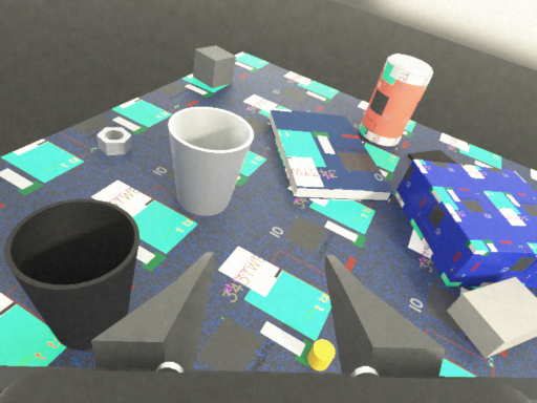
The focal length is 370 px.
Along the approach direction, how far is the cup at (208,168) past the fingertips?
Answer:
8.3 inches
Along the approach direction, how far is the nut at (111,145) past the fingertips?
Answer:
11.8 inches
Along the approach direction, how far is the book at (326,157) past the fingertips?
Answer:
14.4 inches
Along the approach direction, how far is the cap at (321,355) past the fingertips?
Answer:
4.3 inches
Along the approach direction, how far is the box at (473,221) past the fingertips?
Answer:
9.3 inches
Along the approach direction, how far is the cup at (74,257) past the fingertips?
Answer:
4.8 inches
